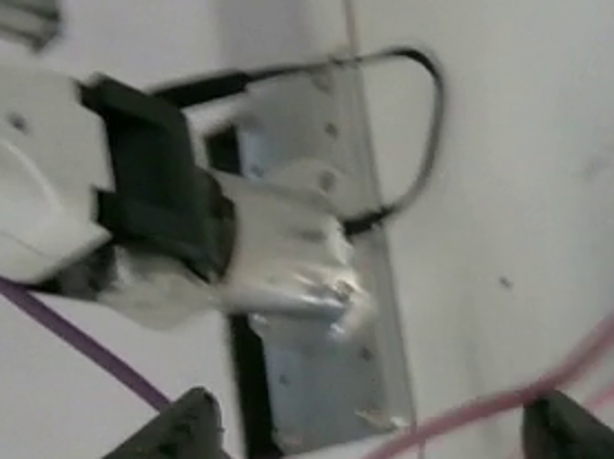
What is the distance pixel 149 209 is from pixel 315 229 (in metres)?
0.110

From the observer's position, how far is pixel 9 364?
686 mm

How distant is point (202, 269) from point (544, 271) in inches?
5.61

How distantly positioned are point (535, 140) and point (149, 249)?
170mm

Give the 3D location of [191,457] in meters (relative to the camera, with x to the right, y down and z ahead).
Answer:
(-0.016, 0.032, 0.123)

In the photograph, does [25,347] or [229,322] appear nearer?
[229,322]

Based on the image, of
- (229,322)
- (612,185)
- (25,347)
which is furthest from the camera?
(25,347)

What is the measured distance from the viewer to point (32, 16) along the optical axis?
0.690 meters

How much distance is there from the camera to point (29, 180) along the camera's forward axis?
0.292m

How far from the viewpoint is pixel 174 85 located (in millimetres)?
387

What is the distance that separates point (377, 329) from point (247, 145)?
0.140 metres

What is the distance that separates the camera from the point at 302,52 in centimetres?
48.4

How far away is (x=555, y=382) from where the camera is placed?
0.354m

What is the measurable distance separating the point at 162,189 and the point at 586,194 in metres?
0.170

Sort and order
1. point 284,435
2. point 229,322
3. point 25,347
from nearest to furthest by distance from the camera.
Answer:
point 284,435 < point 229,322 < point 25,347

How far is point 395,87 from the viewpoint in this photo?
44.0 centimetres

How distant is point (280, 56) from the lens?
496mm

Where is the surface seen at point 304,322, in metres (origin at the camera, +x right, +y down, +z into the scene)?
(-0.002, 0.048, 0.445)

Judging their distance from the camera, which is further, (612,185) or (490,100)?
(490,100)

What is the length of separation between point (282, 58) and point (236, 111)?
4.0cm

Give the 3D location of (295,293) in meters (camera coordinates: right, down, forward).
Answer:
(-0.006, 0.031, 0.412)

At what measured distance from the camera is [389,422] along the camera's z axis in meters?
0.404

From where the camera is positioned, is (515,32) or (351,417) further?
(351,417)
